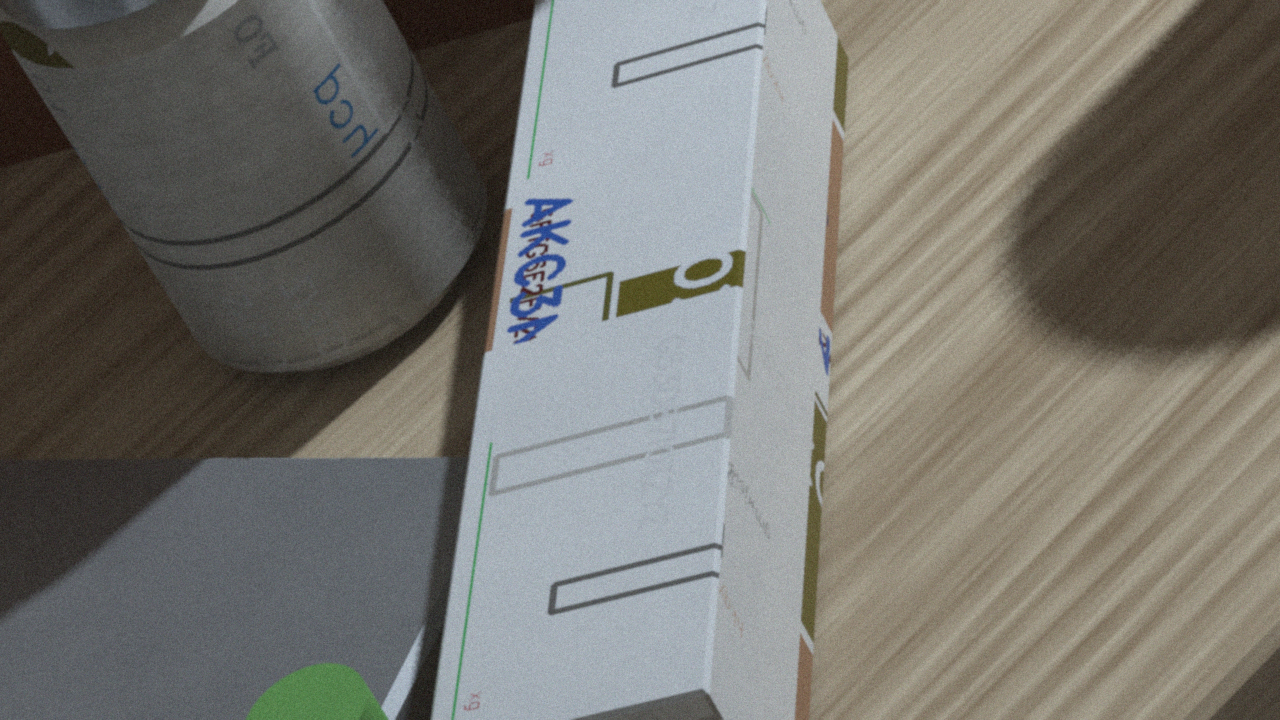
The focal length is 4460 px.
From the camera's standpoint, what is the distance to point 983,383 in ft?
2.428

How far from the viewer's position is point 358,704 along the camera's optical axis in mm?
675

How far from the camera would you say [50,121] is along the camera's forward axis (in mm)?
900

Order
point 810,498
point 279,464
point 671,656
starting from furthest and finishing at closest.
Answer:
1. point 279,464
2. point 810,498
3. point 671,656

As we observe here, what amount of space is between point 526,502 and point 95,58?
0.402 ft

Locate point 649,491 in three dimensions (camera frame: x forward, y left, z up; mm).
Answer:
(692, -1, -20)

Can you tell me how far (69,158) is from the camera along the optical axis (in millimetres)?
902

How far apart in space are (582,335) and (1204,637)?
11.7 centimetres

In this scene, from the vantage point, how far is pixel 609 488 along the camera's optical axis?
697mm

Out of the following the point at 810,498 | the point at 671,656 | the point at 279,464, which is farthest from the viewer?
the point at 279,464

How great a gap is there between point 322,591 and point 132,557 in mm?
45

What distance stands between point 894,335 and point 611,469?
7.8cm

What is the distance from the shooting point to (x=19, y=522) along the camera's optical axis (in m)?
0.799

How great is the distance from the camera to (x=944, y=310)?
29.82 inches

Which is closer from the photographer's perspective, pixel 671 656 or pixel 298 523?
pixel 671 656

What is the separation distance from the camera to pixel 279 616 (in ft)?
2.461

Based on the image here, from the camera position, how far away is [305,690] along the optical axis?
0.682 metres

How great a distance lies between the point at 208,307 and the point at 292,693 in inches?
5.44

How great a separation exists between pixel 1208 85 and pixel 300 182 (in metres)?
0.159

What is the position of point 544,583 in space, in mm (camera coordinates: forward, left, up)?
(687, 15, -34)

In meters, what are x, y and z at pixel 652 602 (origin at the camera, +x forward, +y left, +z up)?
(0.674, -0.002, -0.037)

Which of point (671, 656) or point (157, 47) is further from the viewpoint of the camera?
point (157, 47)
